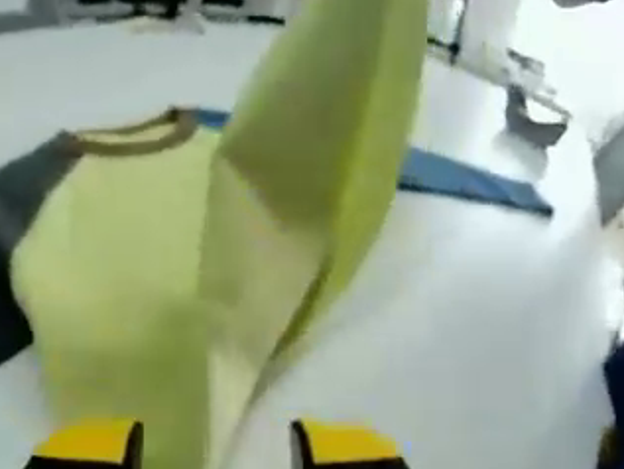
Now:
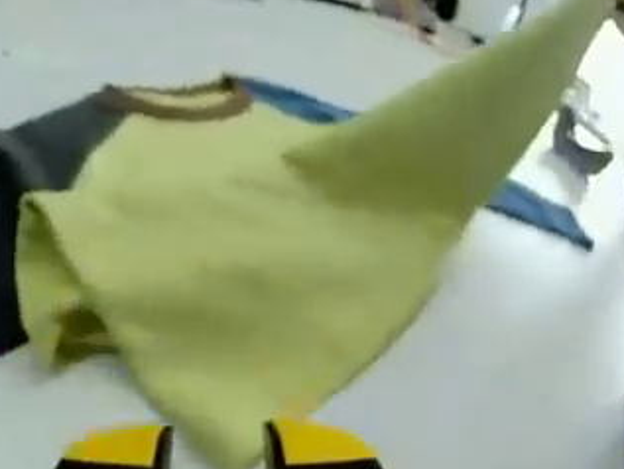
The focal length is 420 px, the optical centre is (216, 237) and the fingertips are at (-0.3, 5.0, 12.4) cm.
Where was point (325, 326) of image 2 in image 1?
[271, 329]
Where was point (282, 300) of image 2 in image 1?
[228, 313]
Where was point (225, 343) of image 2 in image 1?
[181, 360]
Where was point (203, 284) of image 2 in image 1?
[155, 309]
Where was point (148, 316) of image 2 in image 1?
[109, 346]
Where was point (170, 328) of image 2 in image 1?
[130, 355]
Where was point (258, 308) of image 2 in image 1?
[208, 323]
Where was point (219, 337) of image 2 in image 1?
[175, 355]
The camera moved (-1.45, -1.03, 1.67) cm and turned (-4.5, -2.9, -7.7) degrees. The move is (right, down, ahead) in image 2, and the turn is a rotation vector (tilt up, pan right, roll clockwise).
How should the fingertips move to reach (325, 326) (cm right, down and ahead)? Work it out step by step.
In image 1: (271, 329)
Lens distortion: too large to triangulate
Estimated depth ~ 18.1 cm
Right of the camera ~ 4.9 cm
Down from the camera ~ 4.0 cm
From the fingertips = (right, down, depth) - fingertips = (4.9, 4.0, 18.1) - (-0.3, 5.0, 12.4) = (5.2, -1.0, 5.7) cm
Between the fingers? no
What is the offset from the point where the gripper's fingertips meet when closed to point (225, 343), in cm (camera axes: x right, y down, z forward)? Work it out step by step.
In image 1: (181, 360)
Lens distortion: small
With the camera's turn undone = (181, 360) rotated by (4.5, 2.9, 7.7) degrees = (189, 320)
Parallax in x = 189 - 225 = -36 px
Pixels from centre = 189 - 216 = -27 px
Depth = (focal length * move right - pixels from centre * move ahead) / parallax = (420 * (-1.45) - (-27) * 1.67) / (-36) = (-609 - (-45.09)) / (-36) = -563.91 / (-36) = 15.7 cm
Right of the camera = (x - centre x) * depth / focal length = (225 - 216) * 15.7 / 420 = 0.3 cm
Down from the camera = (y - centre y) * depth / focal length = (343 - 237) * 15.7 / 420 = 4.0 cm
From the fingertips = (right, down, depth) - fingertips = (0.3, 4.0, 15.7) - (-0.3, 5.0, 12.4) = (0.6, -1.0, 3.3) cm
Between the fingers? no
